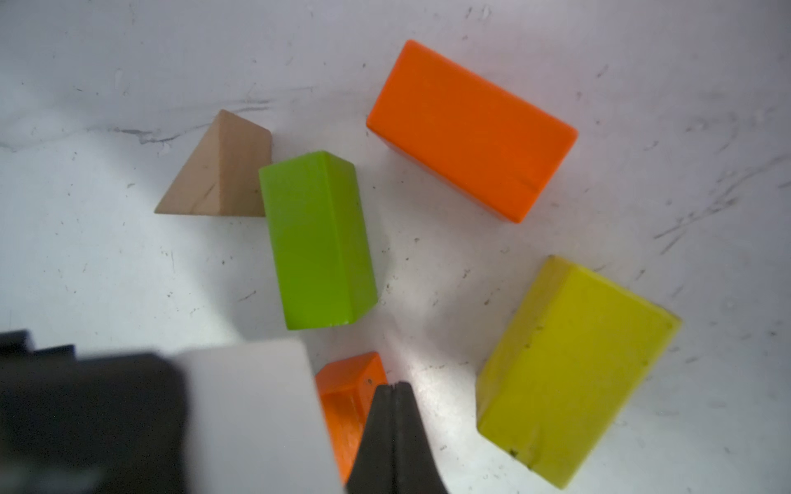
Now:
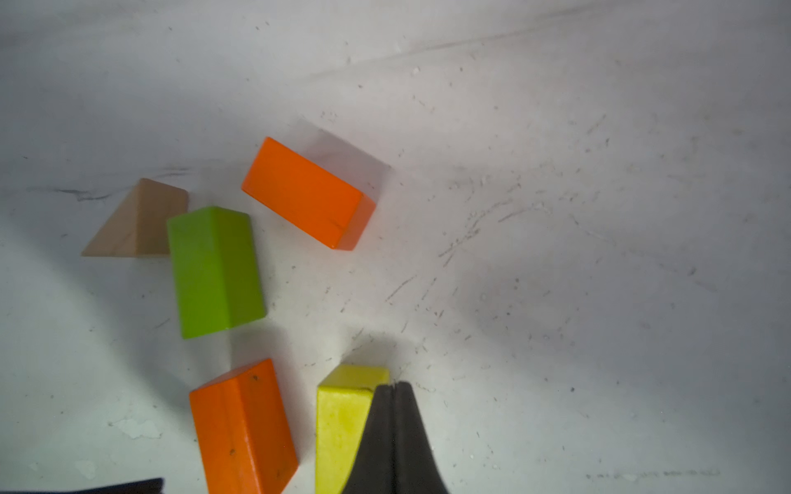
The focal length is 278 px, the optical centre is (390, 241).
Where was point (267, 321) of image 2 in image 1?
[380, 307]
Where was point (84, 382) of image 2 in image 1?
[166, 350]
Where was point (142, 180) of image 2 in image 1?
[223, 115]
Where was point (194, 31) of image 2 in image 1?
out of view
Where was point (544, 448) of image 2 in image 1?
out of view
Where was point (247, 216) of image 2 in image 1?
[353, 167]
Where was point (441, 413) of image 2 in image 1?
[632, 455]
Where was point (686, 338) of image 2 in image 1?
out of view
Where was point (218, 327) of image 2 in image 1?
[338, 318]
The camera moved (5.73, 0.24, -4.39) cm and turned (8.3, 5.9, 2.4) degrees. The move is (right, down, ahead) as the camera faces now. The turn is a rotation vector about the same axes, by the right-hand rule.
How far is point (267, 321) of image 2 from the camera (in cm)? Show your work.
In image 1: (380, 307)
Lens distortion: small
With the camera's turn undone = (380, 307) rotated by (-8.3, -5.9, -2.4) degrees = (354, 353)
Shift in x = 354 - 267 = 87 px
Pixels from centre = 354 - 390 = -36 px
Depth = (focal length · move right - pixels from centre · move ahead) / shift = (278 · 5.73 - (-36) · (-4.39)) / 87 = (1592.94 - 158.04) / 87 = 1434.9 / 87 = 16.5 cm
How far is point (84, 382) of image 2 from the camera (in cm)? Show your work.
In image 1: (166, 350)
Lens distortion: small, but non-square pixels can throw off triangulation
Estimated depth ≈ 18.7 cm
